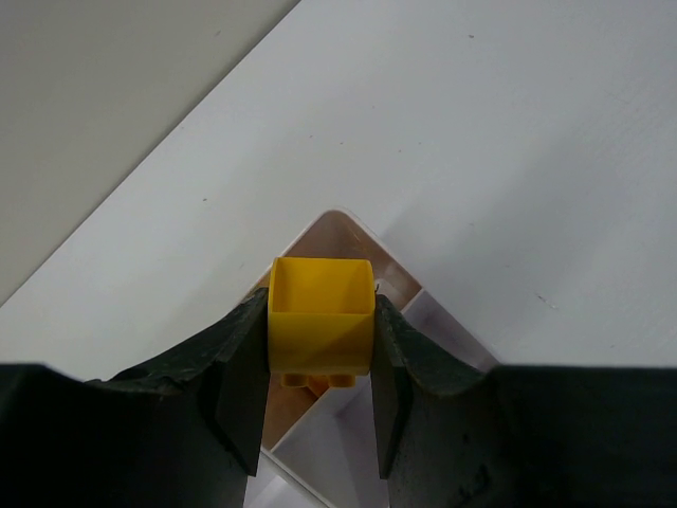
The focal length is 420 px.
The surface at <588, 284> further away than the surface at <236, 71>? no
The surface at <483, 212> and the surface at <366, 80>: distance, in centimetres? Estimated: 14.2 cm.
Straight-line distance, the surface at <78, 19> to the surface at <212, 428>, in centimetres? Looks like 29.4 cm.
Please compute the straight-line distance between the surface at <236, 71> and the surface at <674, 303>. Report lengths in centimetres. About 36.5 cm, straight-line.
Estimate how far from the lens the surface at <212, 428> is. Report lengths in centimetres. Its depth is about 7.5 cm.
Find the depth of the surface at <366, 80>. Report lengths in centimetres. 33.0 cm from the camera.
